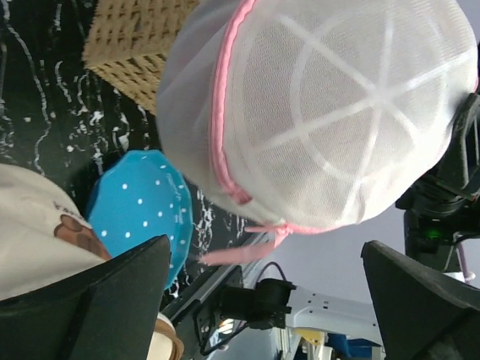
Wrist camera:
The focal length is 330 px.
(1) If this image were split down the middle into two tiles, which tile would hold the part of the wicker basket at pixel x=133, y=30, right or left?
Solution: left
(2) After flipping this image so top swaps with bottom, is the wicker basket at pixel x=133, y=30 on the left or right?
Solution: left
